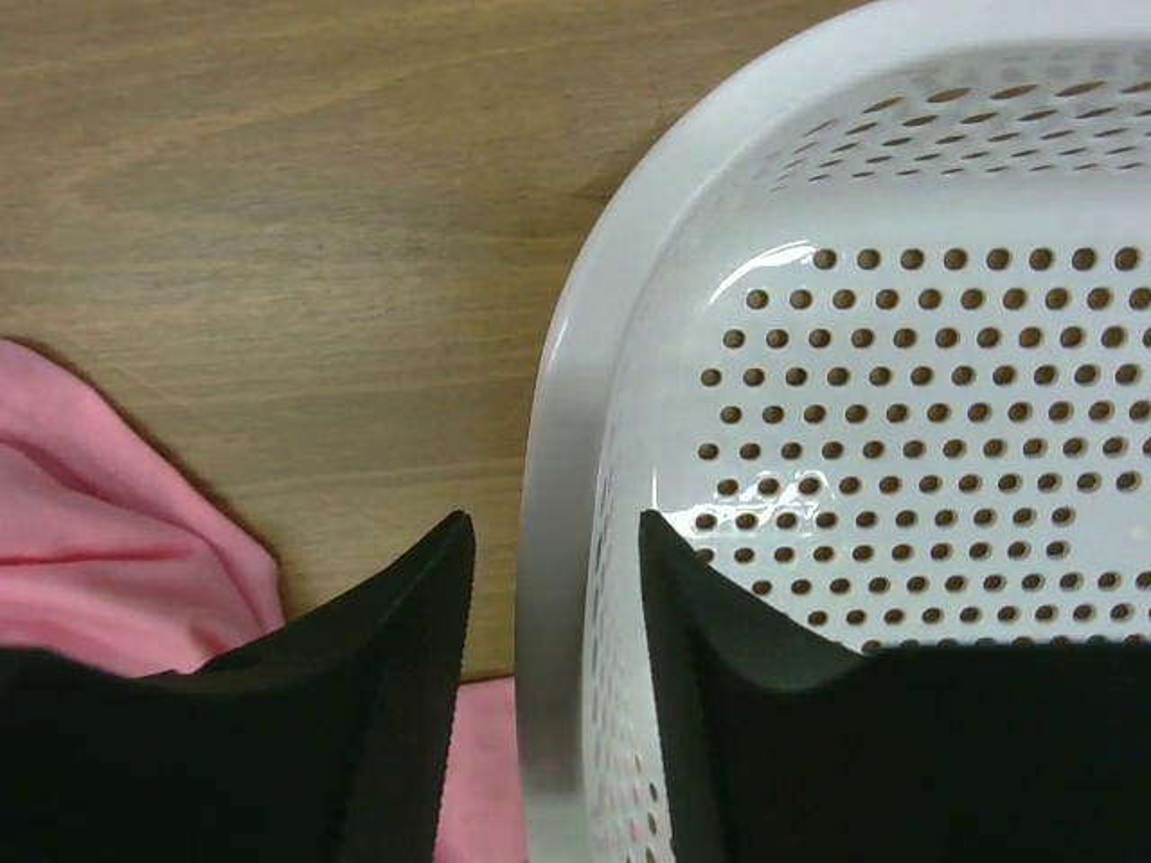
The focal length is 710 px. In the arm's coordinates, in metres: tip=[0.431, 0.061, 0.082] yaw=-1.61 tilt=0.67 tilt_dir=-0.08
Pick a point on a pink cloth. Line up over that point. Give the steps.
Pink cloth: at (481, 809)
Going straight down, the gripper lands at: (554, 528)
Gap right in the image ≈ -0.027 m
Gap up in the image ≈ -0.119 m
Image right, in the arm's axes = (cos(yaw), sin(yaw)) = (cos(-1.61), sin(-1.61)) = (-0.039, -0.999)
Image up, in the arm's axes = (-sin(yaw), cos(yaw)) = (0.999, -0.039)
Move = gap right × image right + gap up × image up = -0.027 × (-0.039, -0.999) + (-0.119) × (0.999, -0.039) = (-0.118, 0.032) m
New position = tip + move = (0.431, 0.061) + (-0.118, 0.032) = (0.313, 0.093) m
Distance to move = √((-0.118)² + 0.032²) = 0.122 m
Already lined up (within 0.02 m)? 0.122 ≥ 0.02, so no
